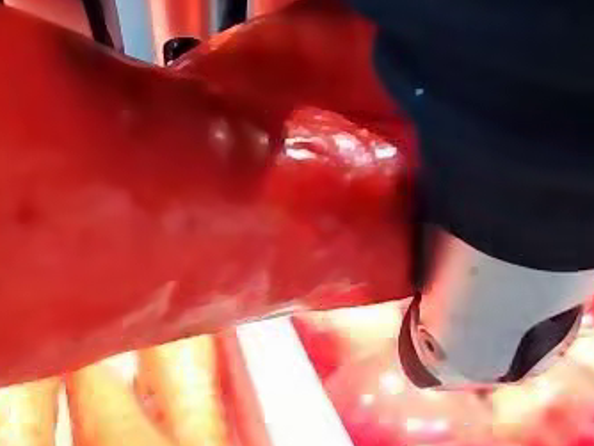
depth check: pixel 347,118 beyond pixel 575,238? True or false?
True.

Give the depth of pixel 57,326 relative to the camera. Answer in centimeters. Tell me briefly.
6.6 cm from the camera.

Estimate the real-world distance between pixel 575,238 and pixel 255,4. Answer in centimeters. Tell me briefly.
~10.0 cm

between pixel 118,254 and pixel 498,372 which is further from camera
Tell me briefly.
I think pixel 498,372.

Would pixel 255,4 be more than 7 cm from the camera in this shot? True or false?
True.

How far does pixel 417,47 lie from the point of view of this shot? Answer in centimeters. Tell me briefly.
Maybe 6.2 cm.

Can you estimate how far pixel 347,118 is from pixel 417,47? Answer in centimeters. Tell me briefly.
I'd say 3.2 cm.

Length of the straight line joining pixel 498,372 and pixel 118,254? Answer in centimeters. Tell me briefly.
Looks like 7.0 cm.

